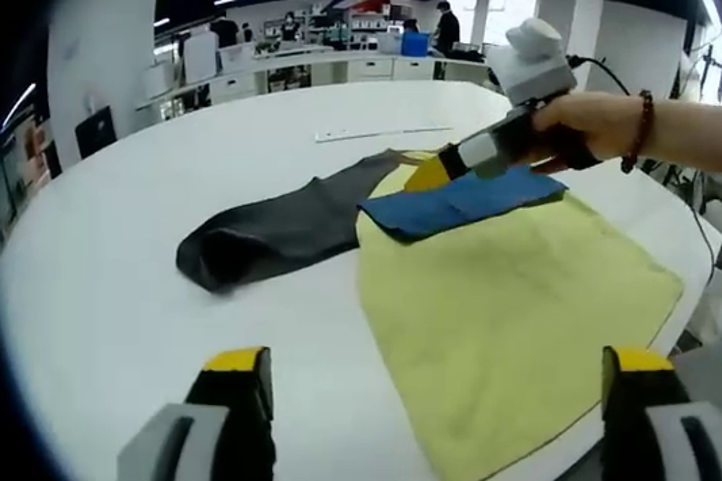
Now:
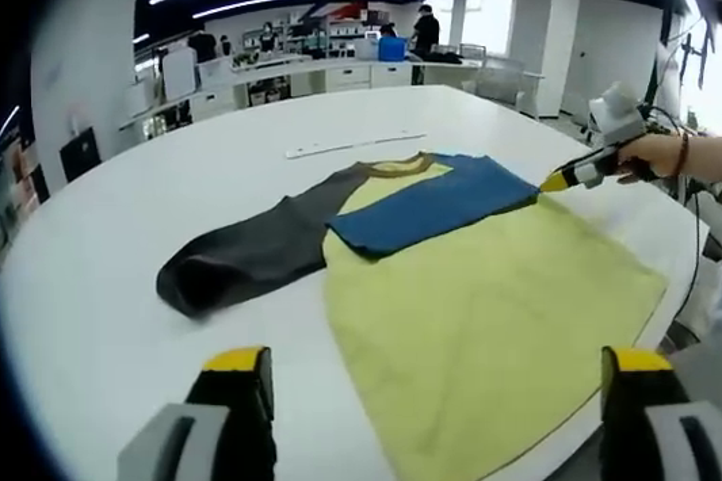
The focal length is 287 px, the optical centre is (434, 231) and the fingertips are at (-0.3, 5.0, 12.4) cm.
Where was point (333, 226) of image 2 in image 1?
[365, 209]
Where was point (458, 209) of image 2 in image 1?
[489, 199]
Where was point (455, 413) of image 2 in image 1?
[486, 398]
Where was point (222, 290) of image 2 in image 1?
[248, 265]
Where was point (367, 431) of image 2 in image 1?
[400, 412]
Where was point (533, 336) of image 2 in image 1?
[559, 325]
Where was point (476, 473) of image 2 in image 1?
[506, 458]
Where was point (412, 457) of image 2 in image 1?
[443, 440]
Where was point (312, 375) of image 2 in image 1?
[342, 356]
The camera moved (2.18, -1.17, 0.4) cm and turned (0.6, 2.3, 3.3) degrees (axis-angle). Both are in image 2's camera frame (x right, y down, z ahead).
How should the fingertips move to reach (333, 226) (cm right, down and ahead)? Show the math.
Same point in image 1: (365, 209)
Lens distortion: too large to triangulate
Depth ≈ 31.4 cm
Right of the camera ≈ -11.6 cm
Down from the camera ≈ -0.5 cm
Offset = (right, down, depth) - fingertips = (-11.6, -0.5, 31.4) - (-0.3, 5.0, 12.4) = (-11.3, -5.5, 19.0) cm
Would closing now pinch that exact spot? no
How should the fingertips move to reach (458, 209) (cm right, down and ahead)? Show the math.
Same point in image 1: (489, 199)
Lens distortion: small
Corrected for the turn = (489, 199) rotated by (-0.6, -2.3, -3.3) degrees = (475, 199)
Disparity in x = 475 - 458 = 17 px
Pixels from centre = 475 - 434 = 41 px
Depth = (focal length * move right - pixels from centre * move ahead) / disparity = (287 * 2.18 - 41 * 0.4) / 17 = (625.66 - 16.4) / 17 = 609.26 / 17 = 35.8 cm
Right of the camera = (x - centre x) * depth / focal length = (458 - 434) * 35.8 / 287 = 3.0 cm
Down from the camera = (y - centre y) * depth / focal length = (209 - 231) * 35.8 / 287 = -2.7 cm
Offset = (right, down, depth) - fingertips = (3.0, -2.7, 35.8) - (-0.3, 5.0, 12.4) = (3.3, -7.7, 23.4) cm
Would closing now pinch that exact spot? no
